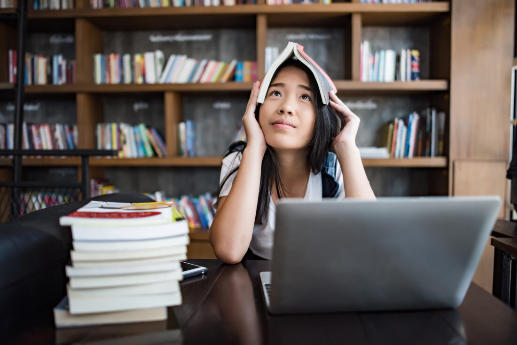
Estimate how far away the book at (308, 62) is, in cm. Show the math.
Opposite edges: (258, 89), (336, 89)
True span ≈ 18.0 cm
Span in the image = 336 − 258 = 78 px
Focal length ≈ 400 px
Distance from the camera = focal length × true span ÷ span in the image = 400 × 18.0 ÷ 78 = 92.3 cm
